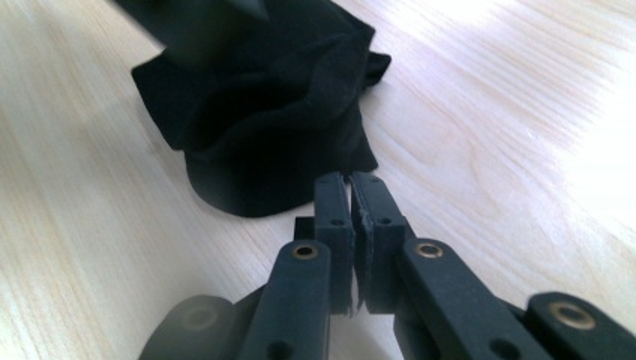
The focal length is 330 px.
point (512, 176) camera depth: 130 mm.
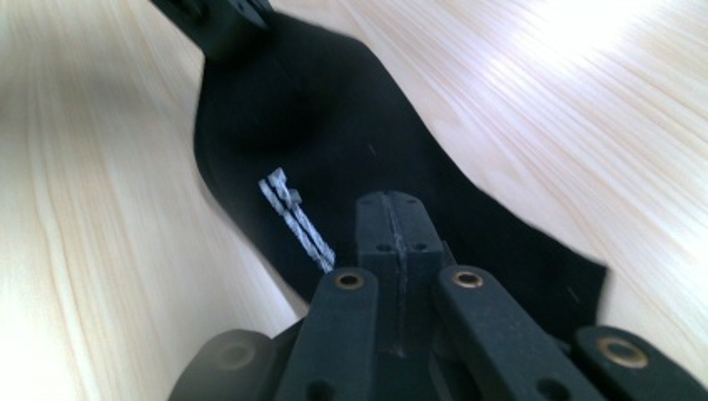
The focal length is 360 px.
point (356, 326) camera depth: 55 mm.
